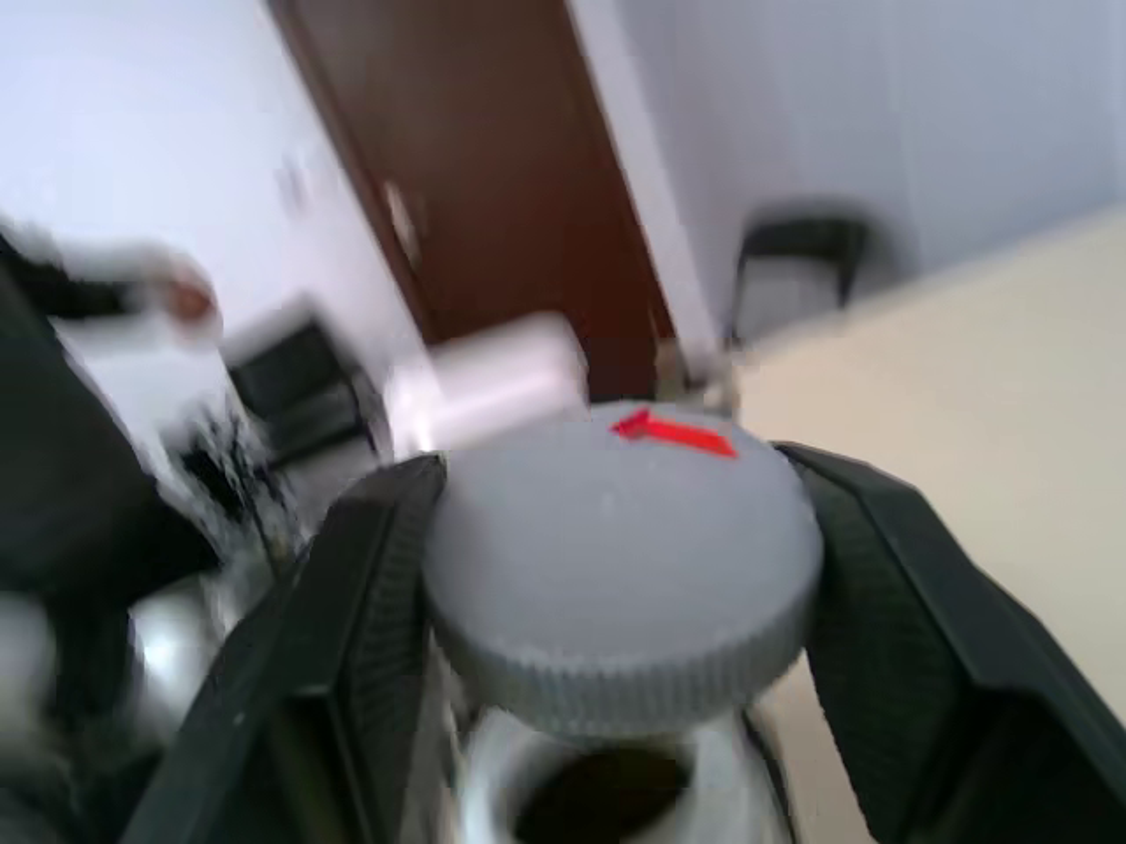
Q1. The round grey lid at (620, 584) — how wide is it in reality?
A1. Approximately 4.6 cm.

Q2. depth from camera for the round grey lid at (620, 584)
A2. I'd estimate 7.7 cm.

